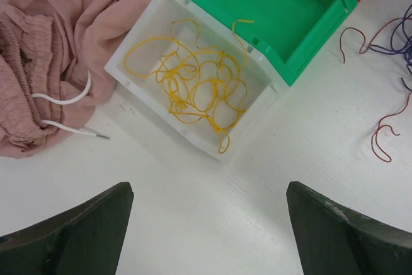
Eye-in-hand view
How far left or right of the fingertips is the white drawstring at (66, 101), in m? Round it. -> left by 0.19
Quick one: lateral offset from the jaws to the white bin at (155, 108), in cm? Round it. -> left by 6
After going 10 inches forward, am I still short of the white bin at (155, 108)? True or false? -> false
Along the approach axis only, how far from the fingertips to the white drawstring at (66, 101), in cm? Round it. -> 19
